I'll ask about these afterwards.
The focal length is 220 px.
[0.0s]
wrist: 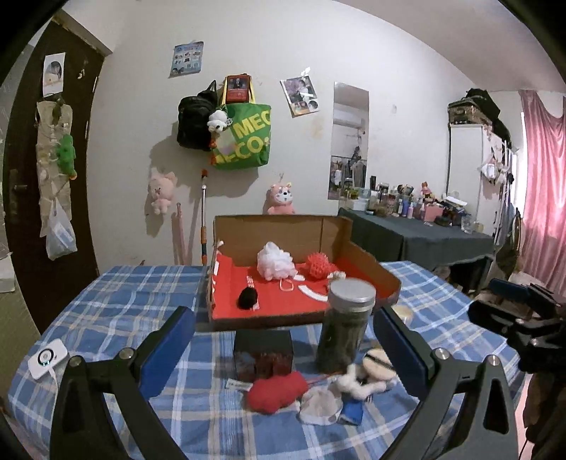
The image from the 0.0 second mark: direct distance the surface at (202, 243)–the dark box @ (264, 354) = 105.8 cm
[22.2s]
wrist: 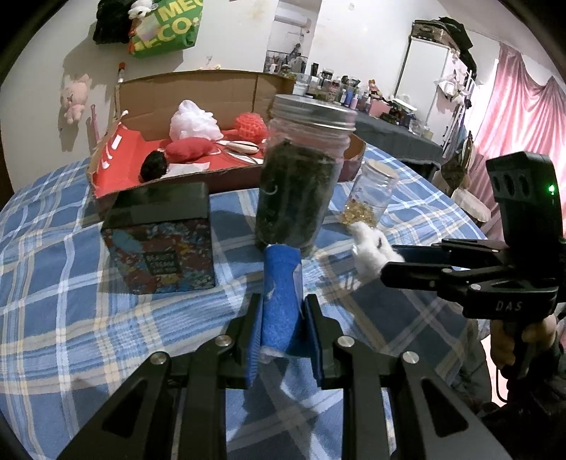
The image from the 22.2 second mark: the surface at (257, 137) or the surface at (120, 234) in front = the surface at (120, 234)
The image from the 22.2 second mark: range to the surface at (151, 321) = 11.8 cm
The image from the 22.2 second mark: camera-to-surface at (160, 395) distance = 4.8 cm
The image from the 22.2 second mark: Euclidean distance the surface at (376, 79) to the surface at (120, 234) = 206.2 cm
